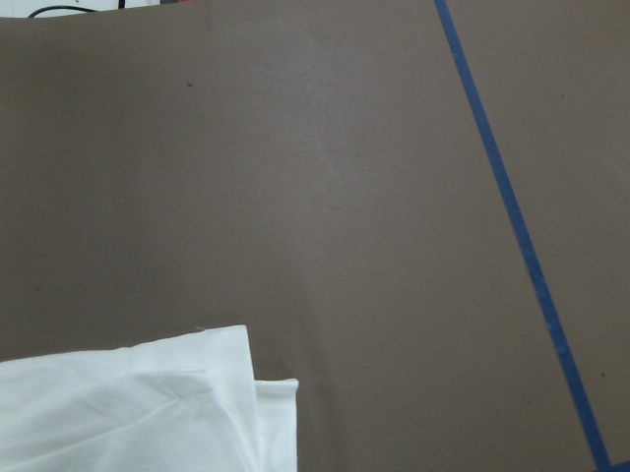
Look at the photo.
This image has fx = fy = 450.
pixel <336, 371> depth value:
285 mm
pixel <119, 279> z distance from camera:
292 mm
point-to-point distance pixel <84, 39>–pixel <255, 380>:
284 mm
